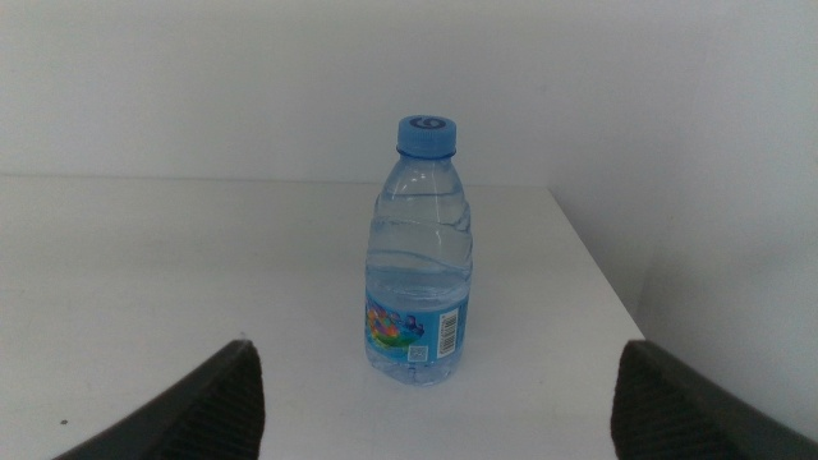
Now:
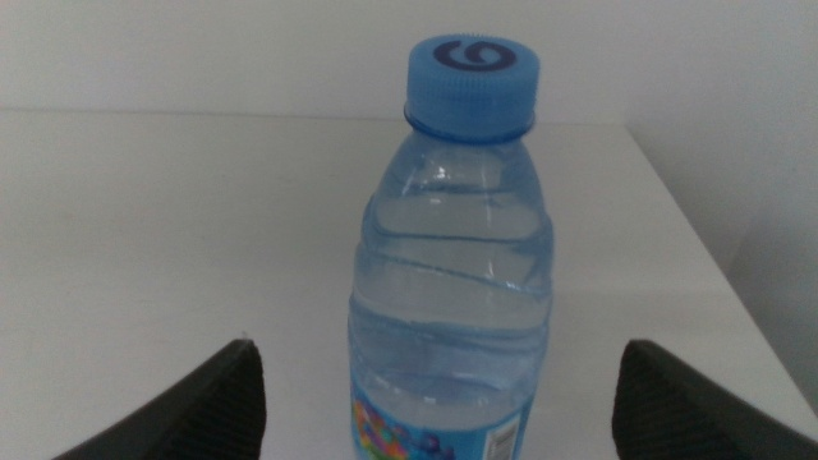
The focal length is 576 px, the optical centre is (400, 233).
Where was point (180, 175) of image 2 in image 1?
[230, 217]
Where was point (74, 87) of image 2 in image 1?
[148, 158]
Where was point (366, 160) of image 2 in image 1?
[361, 208]
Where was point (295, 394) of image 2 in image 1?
[325, 333]
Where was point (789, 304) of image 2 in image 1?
[673, 316]
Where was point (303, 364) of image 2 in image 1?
[328, 319]
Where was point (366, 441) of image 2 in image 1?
[375, 333]
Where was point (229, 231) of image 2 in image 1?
[270, 249]
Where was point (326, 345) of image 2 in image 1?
[342, 310]
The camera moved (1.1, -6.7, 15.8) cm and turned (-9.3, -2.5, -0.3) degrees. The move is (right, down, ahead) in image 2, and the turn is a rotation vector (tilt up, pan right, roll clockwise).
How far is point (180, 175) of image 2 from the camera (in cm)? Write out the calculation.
In image 1: (230, 217)
Lens distortion: small
Corrected for the turn = (230, 217) rotated by (9.3, 2.5, 0.3) degrees = (255, 122)
Disparity in x = 255 - 180 = 75 px
Pixels from centre = 255 - 400 = -145 px
Depth = (focal length * move right - pixels from centre * move ahead) / disparity = (576 * 1.1 - (-145) * 15.8) / 75 = (633.6 - (-2291)) / 75 = 2924.6 / 75 = 39.0 cm
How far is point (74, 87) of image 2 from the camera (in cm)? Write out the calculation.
In image 1: (148, 158)
Lens distortion: small
Corrected for the turn = (148, 158) rotated by (9.3, 2.5, 0.3) degrees = (170, 61)
Disparity in x = 170 - 74 = 96 px
Pixels from centre = 170 - 400 = -230 px
Depth = (focal length * move right - pixels from centre * move ahead) / disparity = (576 * 1.1 - (-230) * 15.8) / 96 = (633.6 - (-3634)) / 96 = 4267.6 / 96 = 44.5 cm
